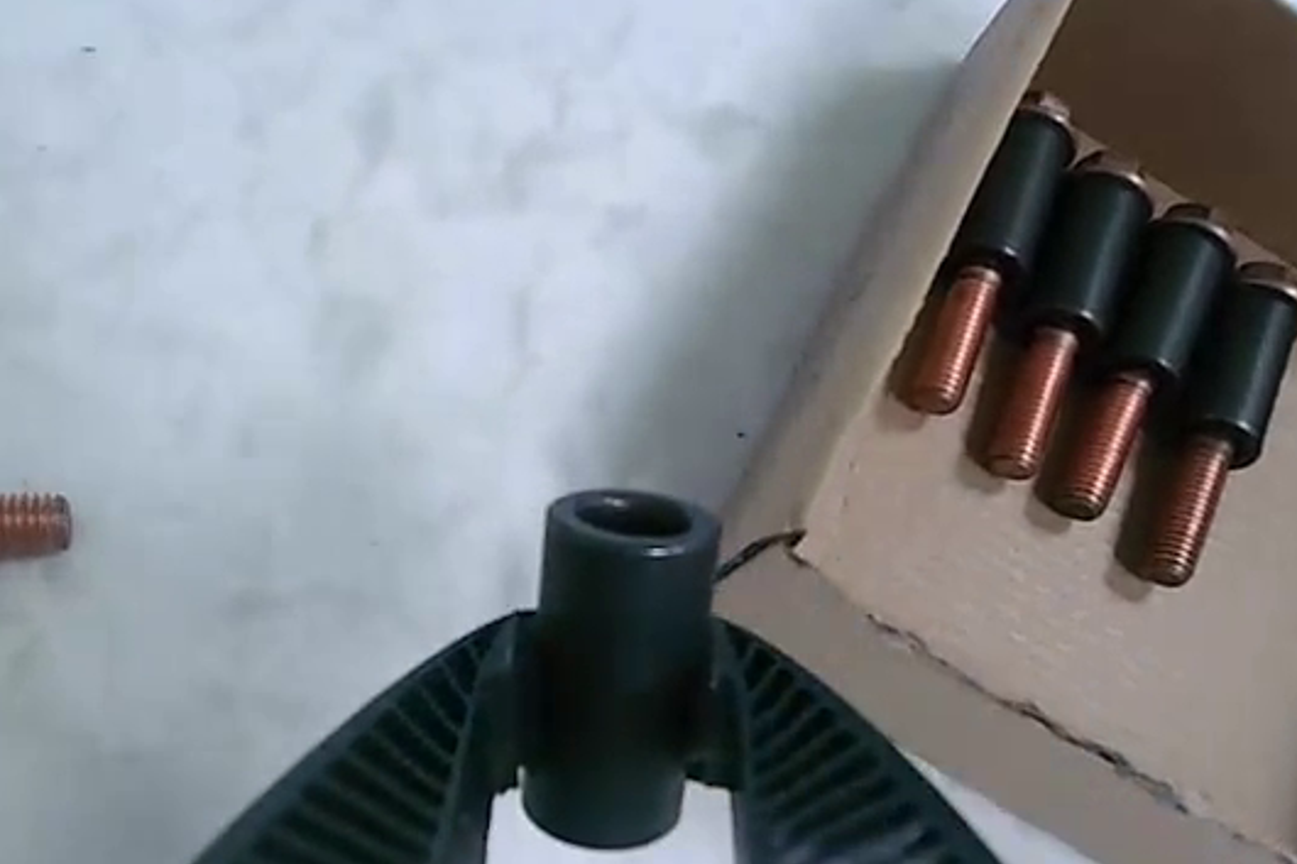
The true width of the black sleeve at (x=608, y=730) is 2.1 cm.
